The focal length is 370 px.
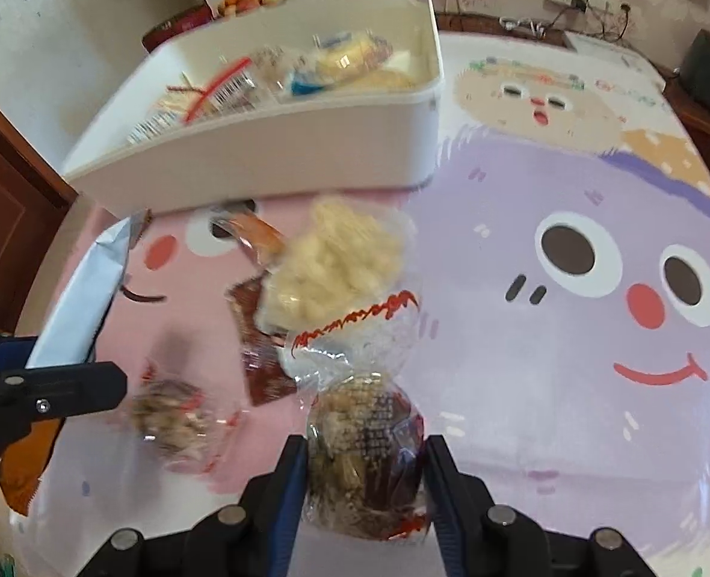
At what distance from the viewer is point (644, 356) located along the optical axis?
0.172 metres

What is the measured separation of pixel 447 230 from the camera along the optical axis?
0.767 ft

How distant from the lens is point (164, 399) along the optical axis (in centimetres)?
18.4

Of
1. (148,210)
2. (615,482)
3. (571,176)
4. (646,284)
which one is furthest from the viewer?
(148,210)

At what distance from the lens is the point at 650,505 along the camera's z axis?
13.0 cm

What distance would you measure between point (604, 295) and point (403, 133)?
0.519 feet

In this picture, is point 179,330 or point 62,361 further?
point 179,330

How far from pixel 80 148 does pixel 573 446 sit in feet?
1.450

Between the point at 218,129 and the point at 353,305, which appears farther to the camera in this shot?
the point at 218,129

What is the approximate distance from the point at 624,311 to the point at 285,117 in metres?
0.237

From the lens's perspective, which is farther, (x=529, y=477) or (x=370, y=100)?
(x=370, y=100)

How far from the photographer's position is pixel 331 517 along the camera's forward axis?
93 mm

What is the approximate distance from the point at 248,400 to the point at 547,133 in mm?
314

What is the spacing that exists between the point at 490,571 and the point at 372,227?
179mm

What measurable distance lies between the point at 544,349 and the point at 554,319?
0.021 meters

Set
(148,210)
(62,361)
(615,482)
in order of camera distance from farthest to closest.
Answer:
(148,210) > (615,482) > (62,361)

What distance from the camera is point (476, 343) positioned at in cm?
19.6

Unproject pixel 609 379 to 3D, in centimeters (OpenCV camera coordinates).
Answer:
(14.7, 4.7, 17.1)

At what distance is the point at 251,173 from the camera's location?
0.807ft

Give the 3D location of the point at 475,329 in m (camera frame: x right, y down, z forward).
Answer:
(0.068, 0.022, 0.200)

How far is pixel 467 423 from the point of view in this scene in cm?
17.6

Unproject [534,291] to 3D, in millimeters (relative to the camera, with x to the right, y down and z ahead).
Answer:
(108, -1, 204)

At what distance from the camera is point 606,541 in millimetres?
52
